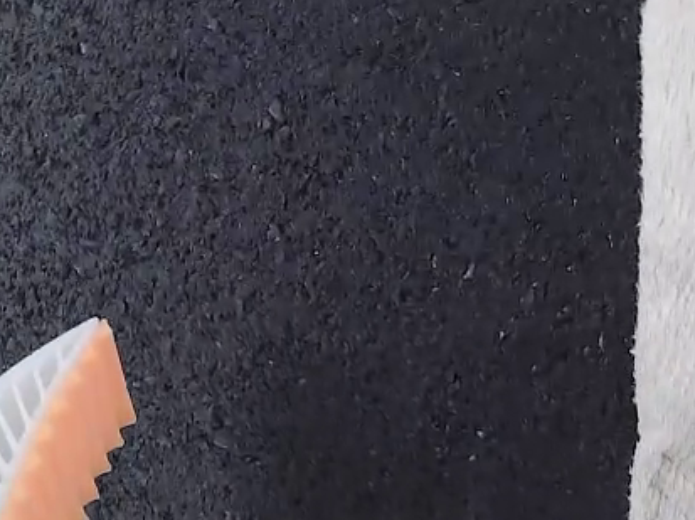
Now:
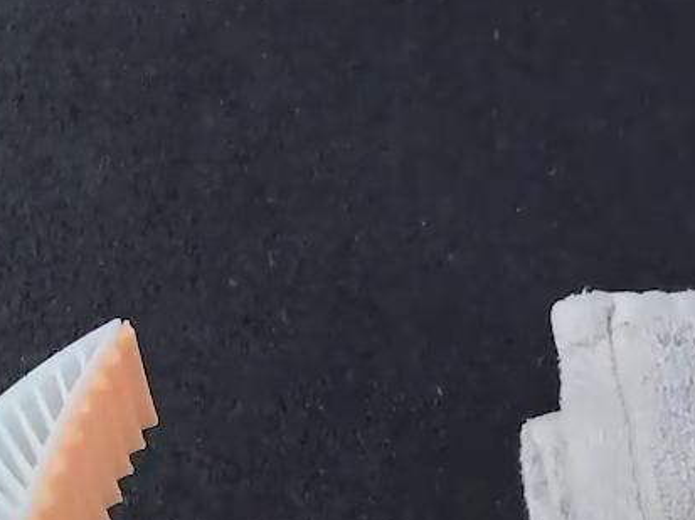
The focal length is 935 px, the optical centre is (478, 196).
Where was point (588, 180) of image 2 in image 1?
out of view
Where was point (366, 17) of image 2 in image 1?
[403, 458]
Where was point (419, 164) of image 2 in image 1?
out of view
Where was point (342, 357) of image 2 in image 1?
out of view
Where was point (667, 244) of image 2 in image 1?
out of view
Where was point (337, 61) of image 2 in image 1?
out of view
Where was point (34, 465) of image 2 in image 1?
on the gripper
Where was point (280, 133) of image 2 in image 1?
out of view
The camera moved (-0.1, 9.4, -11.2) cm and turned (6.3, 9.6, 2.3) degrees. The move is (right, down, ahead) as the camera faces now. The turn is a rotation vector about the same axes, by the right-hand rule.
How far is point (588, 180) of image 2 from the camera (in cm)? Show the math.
Same point in image 1: out of view, so can't triangulate
Depth by eye ≈ 22.1 cm
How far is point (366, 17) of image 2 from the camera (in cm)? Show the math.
Same point in image 1: (403, 458)
Lens distortion: too large to triangulate
Depth by eye ≈ 22.7 cm
